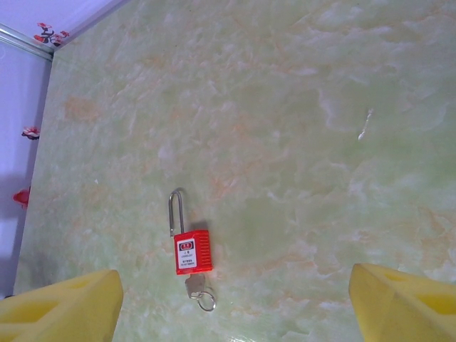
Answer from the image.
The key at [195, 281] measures 0.8 in across.
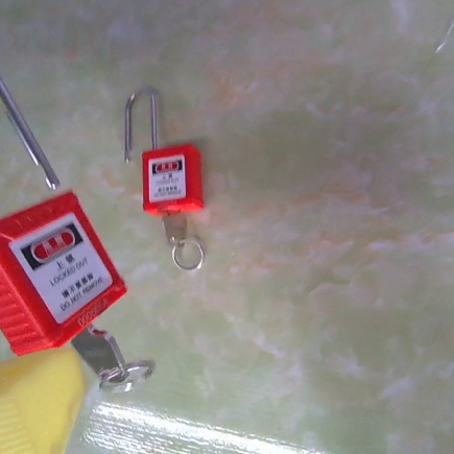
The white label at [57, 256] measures 1.0 in across.
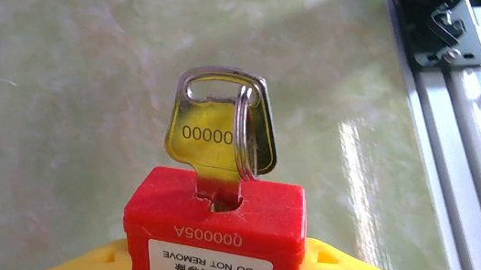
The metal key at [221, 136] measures 0.9 in across.
